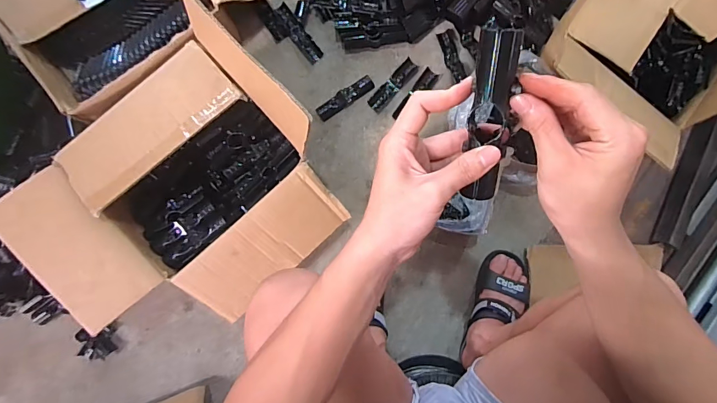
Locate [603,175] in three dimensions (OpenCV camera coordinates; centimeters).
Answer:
(17.4, -1.8, 26.3)

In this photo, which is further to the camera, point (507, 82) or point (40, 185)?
point (40, 185)

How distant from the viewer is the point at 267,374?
1.108 feet

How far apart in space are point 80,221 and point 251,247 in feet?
0.87

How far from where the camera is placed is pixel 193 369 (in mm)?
820

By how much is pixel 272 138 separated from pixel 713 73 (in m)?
0.82

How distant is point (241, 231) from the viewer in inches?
27.18

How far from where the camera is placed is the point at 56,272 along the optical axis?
67.8cm

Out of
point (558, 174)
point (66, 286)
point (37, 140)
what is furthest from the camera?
point (37, 140)

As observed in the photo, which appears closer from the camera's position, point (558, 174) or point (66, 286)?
point (558, 174)

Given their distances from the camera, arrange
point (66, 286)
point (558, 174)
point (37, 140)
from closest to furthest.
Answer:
point (558, 174) → point (66, 286) → point (37, 140)

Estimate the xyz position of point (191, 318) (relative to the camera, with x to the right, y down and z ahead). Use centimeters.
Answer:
(-32.8, 23.5, 81.5)

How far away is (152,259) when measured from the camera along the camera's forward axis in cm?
70.8

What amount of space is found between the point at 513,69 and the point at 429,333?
25.38 inches

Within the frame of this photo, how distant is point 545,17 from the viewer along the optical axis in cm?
81.7

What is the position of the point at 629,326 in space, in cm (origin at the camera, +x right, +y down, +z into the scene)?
(23.3, 10.8, 31.4)

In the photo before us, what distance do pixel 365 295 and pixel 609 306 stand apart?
0.697ft

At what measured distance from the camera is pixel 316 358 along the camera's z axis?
331 mm

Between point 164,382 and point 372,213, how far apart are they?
724mm

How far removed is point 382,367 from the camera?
0.48 m

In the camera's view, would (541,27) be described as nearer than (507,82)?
No

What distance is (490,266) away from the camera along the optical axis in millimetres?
779

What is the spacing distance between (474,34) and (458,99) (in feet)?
1.97
